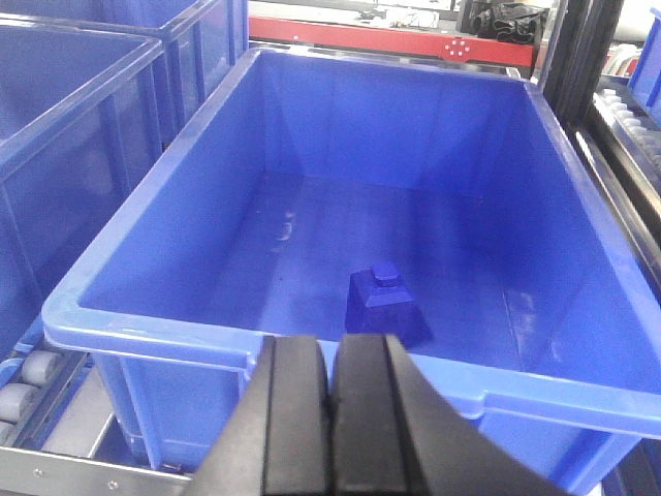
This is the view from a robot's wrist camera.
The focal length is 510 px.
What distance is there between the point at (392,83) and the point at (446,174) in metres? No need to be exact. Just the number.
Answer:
0.14
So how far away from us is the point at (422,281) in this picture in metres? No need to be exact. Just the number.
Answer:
0.56
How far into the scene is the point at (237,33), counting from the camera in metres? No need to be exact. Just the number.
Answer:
0.96
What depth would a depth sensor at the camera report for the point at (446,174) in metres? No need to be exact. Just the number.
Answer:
0.69
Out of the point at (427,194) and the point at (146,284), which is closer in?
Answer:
point at (146,284)
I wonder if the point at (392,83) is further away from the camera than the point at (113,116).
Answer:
yes
